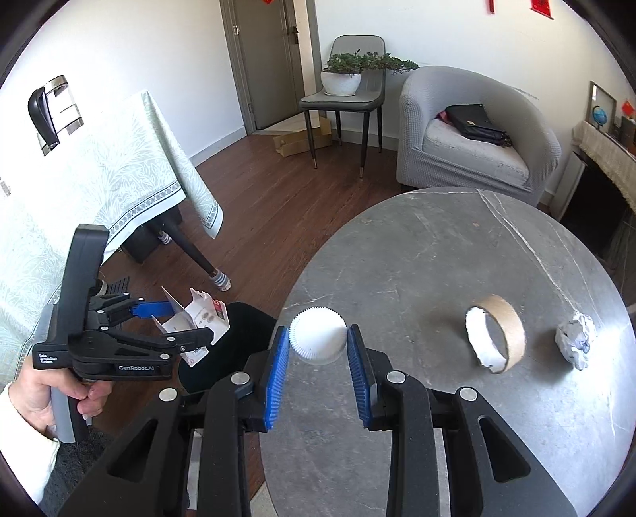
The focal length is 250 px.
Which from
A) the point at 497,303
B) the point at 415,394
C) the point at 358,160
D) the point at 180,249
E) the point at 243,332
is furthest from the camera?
the point at 358,160

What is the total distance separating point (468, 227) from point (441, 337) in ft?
0.473

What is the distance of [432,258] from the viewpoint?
0.698 feet

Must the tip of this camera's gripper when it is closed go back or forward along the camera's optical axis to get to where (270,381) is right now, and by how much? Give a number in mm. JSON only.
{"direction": "back", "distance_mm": 48}

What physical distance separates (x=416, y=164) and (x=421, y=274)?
0.889 metres

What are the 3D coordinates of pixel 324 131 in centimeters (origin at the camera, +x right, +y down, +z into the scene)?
(4.7, -96.5, 153.4)

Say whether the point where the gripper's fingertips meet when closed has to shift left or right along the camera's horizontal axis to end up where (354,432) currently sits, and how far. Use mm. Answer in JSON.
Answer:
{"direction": "right", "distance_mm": 23}

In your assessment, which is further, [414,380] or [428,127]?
[428,127]

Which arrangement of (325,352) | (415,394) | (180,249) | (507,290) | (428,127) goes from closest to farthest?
(415,394), (325,352), (507,290), (428,127), (180,249)

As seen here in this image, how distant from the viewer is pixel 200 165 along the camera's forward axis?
170.5 cm

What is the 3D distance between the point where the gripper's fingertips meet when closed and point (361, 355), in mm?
41

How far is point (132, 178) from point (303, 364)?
514 mm

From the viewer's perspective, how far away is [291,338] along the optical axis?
0.116 m

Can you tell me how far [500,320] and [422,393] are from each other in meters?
0.101

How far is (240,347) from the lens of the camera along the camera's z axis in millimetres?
576

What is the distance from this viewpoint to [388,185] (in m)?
1.213

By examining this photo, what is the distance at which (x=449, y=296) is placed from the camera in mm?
185

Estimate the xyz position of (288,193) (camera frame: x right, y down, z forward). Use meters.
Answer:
(-0.153, -0.393, 1.239)

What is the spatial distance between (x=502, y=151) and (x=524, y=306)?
0.984 m

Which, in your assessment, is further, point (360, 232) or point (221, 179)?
point (221, 179)

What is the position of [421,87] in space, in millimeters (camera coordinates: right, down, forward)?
(420, -732, 722)

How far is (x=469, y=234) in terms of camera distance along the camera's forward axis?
0.751 ft

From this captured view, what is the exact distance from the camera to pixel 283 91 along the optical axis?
6.658 ft

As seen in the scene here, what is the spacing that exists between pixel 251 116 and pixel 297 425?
2447 millimetres

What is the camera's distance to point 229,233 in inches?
42.55

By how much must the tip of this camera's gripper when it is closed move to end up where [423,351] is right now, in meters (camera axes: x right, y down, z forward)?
(0.076, 0.024, 0.029)

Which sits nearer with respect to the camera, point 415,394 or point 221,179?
point 415,394
